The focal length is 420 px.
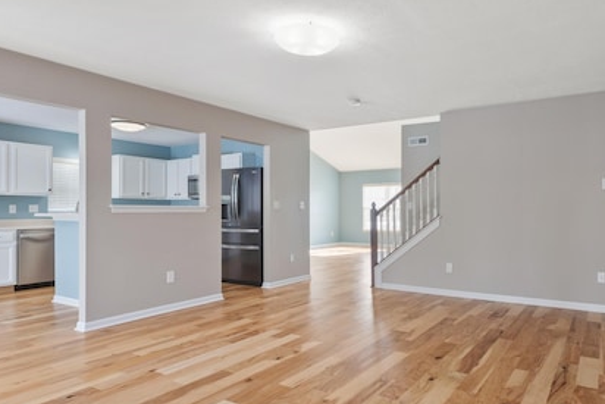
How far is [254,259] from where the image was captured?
20.3ft

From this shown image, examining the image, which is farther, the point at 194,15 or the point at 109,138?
the point at 109,138

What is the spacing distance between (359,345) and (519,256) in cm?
250

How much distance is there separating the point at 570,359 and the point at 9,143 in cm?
729

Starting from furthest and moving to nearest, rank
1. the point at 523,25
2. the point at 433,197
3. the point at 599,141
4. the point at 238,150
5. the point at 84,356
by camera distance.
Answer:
the point at 238,150
the point at 433,197
the point at 599,141
the point at 84,356
the point at 523,25

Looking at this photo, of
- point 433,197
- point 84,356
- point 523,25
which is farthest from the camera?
point 433,197

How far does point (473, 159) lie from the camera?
4983 millimetres

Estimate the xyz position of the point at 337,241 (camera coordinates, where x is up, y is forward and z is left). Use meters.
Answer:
(-1.26, 13.28, -1.16)

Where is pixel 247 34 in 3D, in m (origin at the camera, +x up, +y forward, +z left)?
(1.20, 3.15, 0.37)

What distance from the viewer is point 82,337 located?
154 inches

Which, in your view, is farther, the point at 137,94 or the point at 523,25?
the point at 137,94

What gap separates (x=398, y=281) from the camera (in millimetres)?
5634

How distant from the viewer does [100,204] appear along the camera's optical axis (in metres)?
4.23

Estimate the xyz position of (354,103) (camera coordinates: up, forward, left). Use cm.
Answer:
(115, 496, -64)

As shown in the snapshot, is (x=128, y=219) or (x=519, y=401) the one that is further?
(x=128, y=219)

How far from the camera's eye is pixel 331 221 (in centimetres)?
1302

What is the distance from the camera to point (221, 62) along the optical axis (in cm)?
375

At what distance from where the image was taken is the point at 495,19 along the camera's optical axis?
2.70 meters

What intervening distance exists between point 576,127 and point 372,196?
861cm

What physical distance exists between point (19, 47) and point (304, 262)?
432cm

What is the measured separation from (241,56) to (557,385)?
3306 mm

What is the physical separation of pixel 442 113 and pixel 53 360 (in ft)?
15.3

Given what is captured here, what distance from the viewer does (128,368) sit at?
3.06 metres
